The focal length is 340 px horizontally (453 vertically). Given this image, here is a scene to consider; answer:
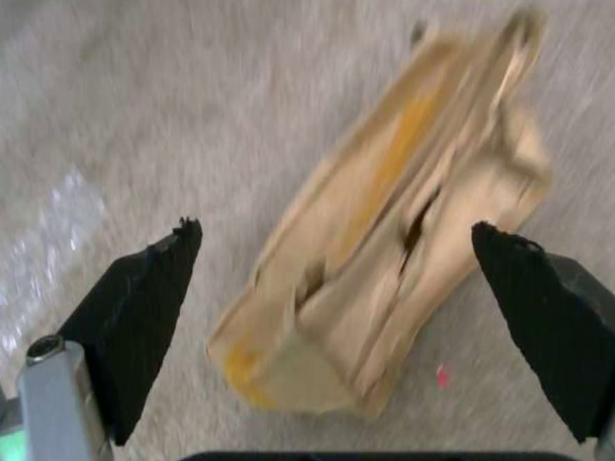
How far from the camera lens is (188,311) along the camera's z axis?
20.6 cm

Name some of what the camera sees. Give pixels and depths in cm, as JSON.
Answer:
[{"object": "brown-yellow wrapper", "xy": [393, 241], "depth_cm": 15.3}]

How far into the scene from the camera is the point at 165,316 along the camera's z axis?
0.095m

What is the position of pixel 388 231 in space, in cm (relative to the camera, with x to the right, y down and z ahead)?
(3.7, 0.0, 15.2)

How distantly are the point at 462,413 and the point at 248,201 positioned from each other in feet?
0.494

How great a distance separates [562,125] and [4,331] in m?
0.367

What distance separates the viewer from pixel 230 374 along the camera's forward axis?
15.8 centimetres

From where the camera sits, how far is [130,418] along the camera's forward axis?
78 millimetres

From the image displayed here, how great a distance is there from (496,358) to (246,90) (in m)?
0.201

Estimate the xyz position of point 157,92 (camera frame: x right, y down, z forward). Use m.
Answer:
(-0.115, -0.079, 0.258)

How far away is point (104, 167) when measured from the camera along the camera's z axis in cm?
24.9

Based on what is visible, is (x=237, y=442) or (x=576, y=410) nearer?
(x=576, y=410)

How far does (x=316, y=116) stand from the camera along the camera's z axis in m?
0.225

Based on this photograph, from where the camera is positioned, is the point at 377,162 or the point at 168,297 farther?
the point at 377,162

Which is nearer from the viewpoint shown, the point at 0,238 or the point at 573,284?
the point at 573,284

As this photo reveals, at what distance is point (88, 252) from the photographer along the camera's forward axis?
0.761ft

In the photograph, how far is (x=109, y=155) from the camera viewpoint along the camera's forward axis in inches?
9.87

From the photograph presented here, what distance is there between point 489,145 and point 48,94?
329mm
